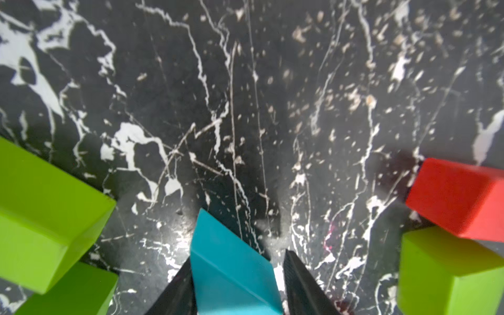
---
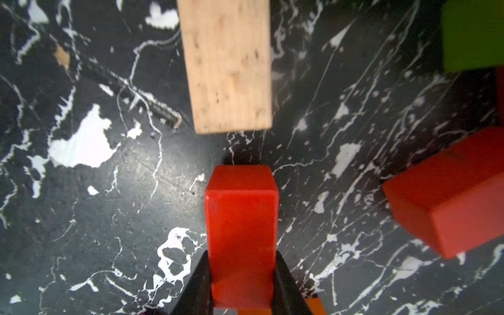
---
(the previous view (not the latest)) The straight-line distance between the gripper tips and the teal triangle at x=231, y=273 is 2.1 cm.
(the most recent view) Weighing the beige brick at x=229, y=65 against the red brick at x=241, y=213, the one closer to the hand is the red brick.
